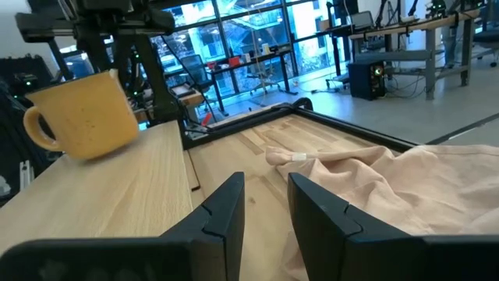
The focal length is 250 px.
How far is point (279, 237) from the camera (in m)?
0.33
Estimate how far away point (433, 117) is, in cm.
265.9
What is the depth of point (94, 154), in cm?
32.6
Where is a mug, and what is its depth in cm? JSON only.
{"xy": [84, 115], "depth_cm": 30.6}
